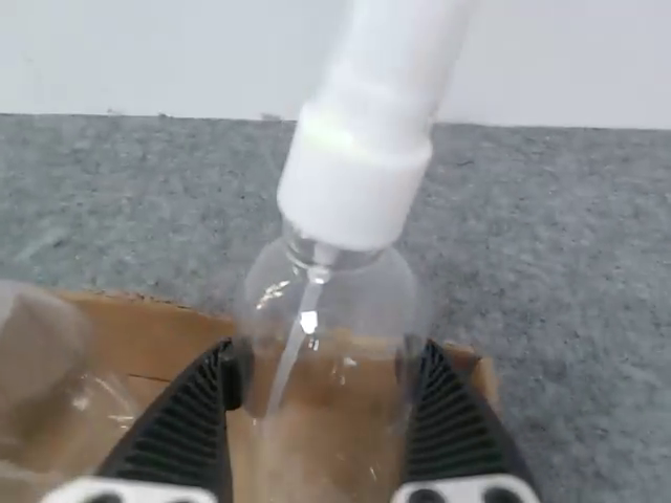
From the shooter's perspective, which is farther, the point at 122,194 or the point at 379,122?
the point at 122,194

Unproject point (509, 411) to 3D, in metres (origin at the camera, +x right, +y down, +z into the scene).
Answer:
(0.065, 0.063, 0.189)

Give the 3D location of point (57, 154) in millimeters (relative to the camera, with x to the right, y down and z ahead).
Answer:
(-176, -60, 289)

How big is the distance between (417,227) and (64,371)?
17.8cm

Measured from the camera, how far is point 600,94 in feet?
1.038

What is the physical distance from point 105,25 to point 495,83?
0.791 feet

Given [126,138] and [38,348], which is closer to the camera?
[38,348]

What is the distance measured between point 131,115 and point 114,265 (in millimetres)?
136

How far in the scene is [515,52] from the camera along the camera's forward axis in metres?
0.294

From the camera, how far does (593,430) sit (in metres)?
0.187

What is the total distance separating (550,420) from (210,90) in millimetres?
271

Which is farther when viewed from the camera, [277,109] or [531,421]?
[277,109]

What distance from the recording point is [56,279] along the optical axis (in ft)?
0.737

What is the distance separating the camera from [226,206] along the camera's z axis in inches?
10.47

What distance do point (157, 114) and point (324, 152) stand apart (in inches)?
10.91

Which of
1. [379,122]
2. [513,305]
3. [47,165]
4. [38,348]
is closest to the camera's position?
[379,122]

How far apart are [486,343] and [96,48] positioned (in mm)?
280

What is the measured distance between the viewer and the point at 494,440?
83 millimetres

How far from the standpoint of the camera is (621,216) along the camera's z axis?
0.271 metres

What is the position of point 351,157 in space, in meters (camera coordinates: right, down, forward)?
(0.001, -0.017, 0.083)

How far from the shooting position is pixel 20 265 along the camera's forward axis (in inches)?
9.02

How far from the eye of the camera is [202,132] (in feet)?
1.025

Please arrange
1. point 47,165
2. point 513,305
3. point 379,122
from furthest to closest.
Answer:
point 47,165 > point 513,305 > point 379,122
